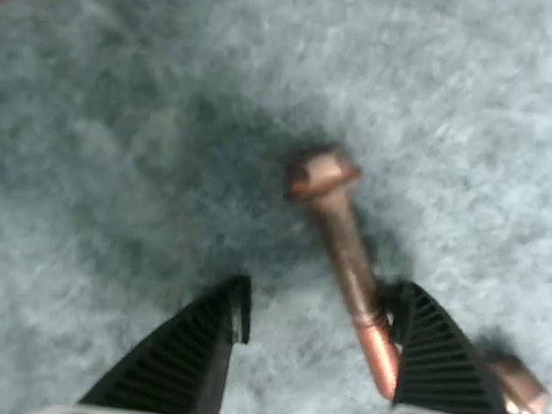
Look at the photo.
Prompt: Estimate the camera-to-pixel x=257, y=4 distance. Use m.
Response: 0.105 m.

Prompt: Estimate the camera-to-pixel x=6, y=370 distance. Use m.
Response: 0.121 m.

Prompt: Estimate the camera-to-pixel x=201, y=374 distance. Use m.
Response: 0.089 m.

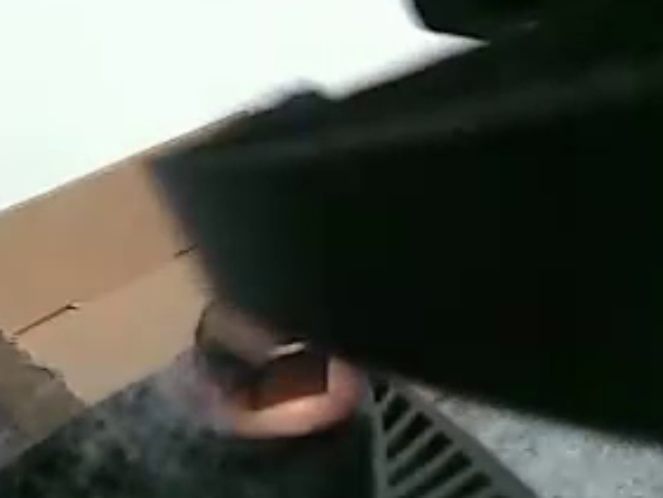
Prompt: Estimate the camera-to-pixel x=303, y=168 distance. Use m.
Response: 0.070 m.

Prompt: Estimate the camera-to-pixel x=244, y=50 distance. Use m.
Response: 0.553 m.

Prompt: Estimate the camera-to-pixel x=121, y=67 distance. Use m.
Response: 0.513 m.

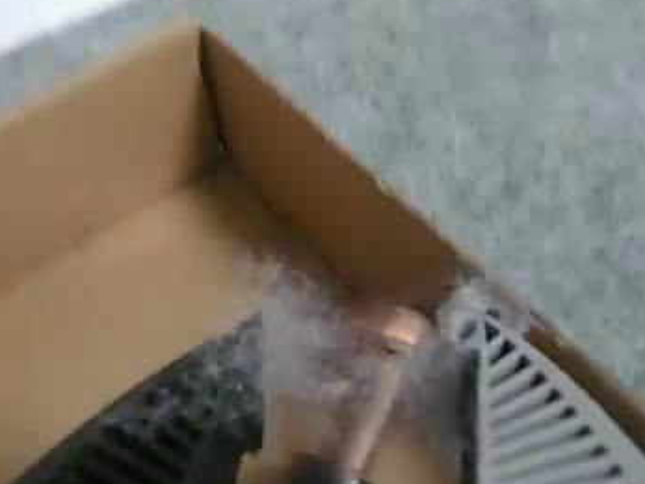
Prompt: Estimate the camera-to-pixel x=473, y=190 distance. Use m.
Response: 0.237 m.

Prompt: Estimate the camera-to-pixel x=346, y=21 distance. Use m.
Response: 0.283 m.

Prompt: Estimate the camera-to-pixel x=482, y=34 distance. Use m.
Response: 0.277 m.

